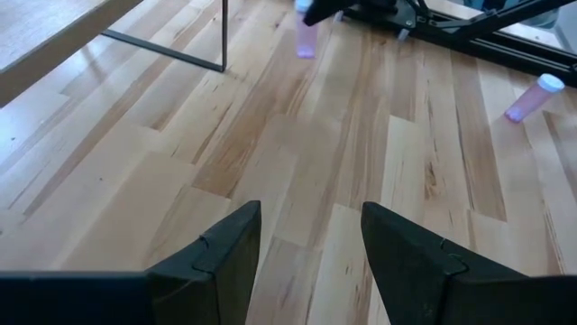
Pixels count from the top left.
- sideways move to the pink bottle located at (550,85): 29.7 cm to the right
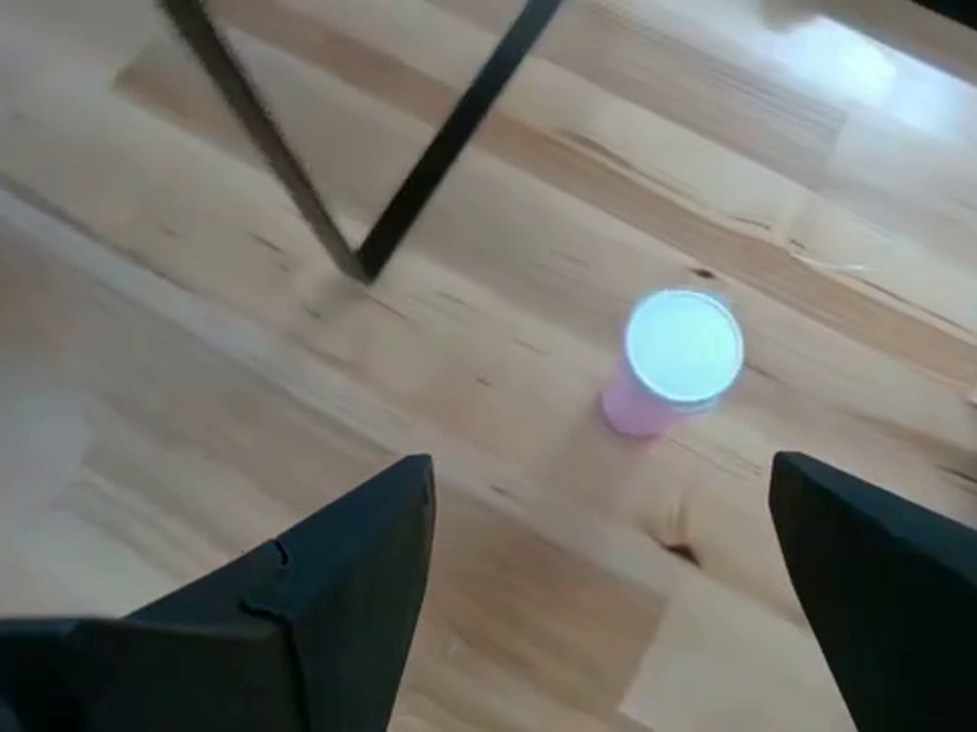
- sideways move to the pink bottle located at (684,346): 2.0 cm to the right
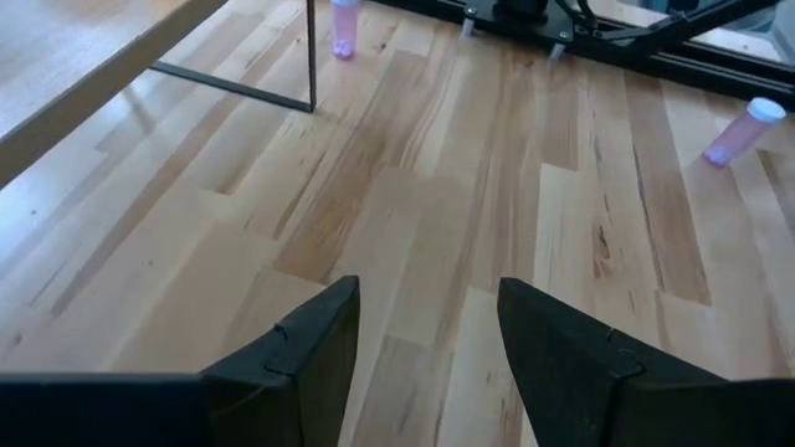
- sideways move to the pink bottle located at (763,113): 29.8 cm to the right
